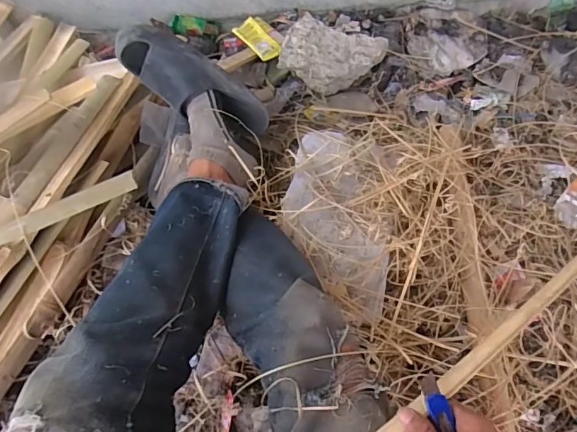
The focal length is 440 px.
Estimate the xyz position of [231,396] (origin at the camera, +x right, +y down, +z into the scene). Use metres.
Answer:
(-0.084, 0.274, 0.688)

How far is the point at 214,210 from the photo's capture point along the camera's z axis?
700 mm

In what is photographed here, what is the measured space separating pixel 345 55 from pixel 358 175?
369mm

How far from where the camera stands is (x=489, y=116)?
0.964 meters

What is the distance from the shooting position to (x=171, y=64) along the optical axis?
2.480 feet

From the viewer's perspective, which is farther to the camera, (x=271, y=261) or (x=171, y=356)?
(x=271, y=261)

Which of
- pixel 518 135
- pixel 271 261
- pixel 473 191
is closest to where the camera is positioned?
pixel 271 261

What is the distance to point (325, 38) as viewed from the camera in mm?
1009

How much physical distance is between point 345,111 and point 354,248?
40.1 centimetres

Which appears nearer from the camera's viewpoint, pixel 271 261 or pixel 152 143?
pixel 271 261

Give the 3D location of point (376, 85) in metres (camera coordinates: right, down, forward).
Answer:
(0.205, -0.301, 1.002)

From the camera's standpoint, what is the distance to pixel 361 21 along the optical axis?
1.100 meters

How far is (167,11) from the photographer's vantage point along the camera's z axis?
3.523 feet

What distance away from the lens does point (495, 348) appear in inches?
18.95

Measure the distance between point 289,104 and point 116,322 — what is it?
2.203 ft

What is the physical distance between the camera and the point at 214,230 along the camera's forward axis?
2.229ft

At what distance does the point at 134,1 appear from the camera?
1.058 meters

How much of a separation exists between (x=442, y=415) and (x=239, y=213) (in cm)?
40.4

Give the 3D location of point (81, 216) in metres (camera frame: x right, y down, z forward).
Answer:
(-0.356, 0.001, 0.816)

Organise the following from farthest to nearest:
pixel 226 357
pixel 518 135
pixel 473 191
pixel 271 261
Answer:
pixel 518 135 > pixel 473 191 > pixel 226 357 > pixel 271 261

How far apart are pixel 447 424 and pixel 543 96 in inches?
34.34

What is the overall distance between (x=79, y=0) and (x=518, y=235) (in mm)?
1062
